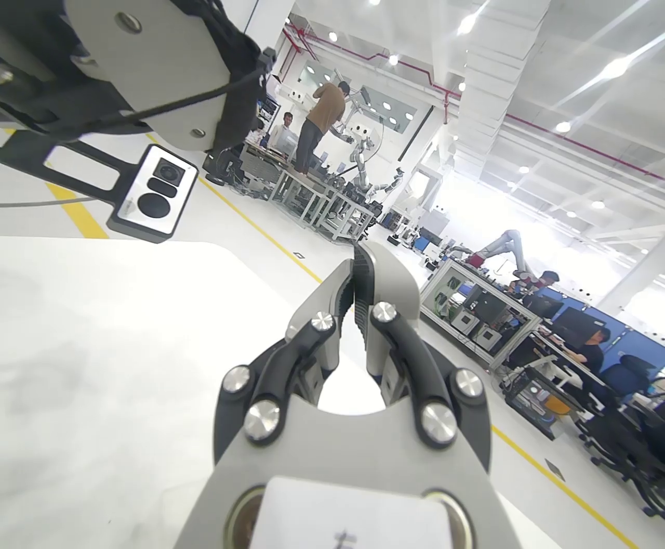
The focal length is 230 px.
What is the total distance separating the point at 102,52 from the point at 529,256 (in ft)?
24.180

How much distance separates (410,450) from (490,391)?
10.348 ft

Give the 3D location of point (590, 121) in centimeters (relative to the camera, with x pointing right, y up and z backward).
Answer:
(397.2, 225.4, -385.6)

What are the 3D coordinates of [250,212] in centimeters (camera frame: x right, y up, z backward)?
(-131.8, 57.5, -299.5)

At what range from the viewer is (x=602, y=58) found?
3030 millimetres

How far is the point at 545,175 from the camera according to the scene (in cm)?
542.6

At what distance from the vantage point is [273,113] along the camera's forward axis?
3884 millimetres

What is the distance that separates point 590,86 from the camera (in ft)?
11.183

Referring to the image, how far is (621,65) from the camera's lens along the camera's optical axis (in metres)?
2.931

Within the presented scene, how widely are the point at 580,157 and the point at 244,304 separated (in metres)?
6.554

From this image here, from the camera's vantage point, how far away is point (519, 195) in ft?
19.430

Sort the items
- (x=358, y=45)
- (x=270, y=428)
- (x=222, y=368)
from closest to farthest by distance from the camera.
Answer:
(x=270, y=428), (x=222, y=368), (x=358, y=45)

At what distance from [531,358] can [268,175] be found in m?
4.483

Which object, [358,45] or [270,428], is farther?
[358,45]

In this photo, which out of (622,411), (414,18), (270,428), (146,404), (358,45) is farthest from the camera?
(358,45)

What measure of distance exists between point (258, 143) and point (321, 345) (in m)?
4.162

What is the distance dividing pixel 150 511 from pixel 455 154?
7.123 metres

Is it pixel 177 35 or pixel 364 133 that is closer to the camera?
pixel 177 35

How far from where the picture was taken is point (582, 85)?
3.471m

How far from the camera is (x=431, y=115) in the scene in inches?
234.16

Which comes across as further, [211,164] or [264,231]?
[211,164]

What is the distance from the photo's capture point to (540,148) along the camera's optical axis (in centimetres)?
484.8

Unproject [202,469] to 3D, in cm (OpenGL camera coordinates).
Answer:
(-14.5, -20.5, -22.4)
